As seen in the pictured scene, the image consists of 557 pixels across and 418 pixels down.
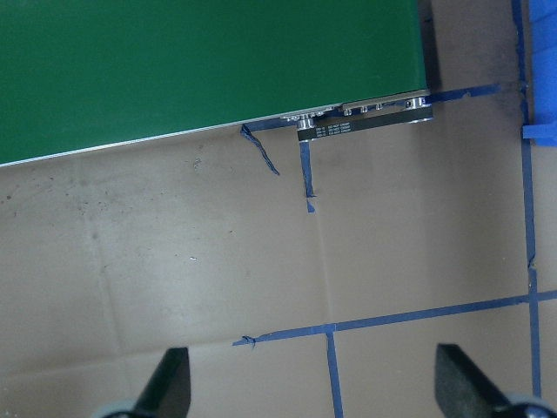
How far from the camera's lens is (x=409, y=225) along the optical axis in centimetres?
45.1

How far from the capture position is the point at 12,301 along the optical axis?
46.3 centimetres

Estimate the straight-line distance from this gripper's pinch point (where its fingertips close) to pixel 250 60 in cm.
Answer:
27.3

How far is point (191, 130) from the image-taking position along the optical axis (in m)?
0.36

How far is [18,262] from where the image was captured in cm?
45.6

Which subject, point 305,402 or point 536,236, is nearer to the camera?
point 536,236

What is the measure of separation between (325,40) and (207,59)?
10.4cm

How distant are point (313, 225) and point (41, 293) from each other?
1.050 ft

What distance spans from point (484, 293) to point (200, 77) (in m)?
0.39

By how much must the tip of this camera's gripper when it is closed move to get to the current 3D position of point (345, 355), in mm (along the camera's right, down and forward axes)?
(64, 115, 316)

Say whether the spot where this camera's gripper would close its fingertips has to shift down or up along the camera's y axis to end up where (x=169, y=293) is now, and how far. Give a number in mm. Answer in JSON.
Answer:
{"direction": "down", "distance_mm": 39}

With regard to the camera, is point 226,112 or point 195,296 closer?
point 226,112

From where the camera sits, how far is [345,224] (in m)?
0.45

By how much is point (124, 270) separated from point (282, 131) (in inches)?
9.30

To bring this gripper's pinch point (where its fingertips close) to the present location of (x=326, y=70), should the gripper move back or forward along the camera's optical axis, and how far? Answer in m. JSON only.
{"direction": "forward", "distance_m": 0.196}

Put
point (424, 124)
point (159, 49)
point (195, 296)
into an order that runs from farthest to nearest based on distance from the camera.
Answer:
point (195, 296), point (424, 124), point (159, 49)

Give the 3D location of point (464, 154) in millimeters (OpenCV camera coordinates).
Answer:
(200, -59, 439)

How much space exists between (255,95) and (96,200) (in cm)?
22.0

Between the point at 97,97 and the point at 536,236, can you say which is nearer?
the point at 97,97

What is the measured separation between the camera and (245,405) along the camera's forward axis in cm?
48.6

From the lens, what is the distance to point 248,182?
17.43 inches

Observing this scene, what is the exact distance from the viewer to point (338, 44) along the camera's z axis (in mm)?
354

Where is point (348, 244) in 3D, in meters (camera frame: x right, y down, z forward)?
(0.077, 0.040, 0.455)

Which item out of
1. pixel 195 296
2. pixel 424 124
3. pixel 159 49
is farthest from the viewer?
pixel 195 296

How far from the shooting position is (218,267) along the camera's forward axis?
0.46 metres

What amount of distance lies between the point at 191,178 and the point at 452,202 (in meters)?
0.29

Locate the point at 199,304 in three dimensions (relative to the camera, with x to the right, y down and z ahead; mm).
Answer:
(-93, 109, 465)
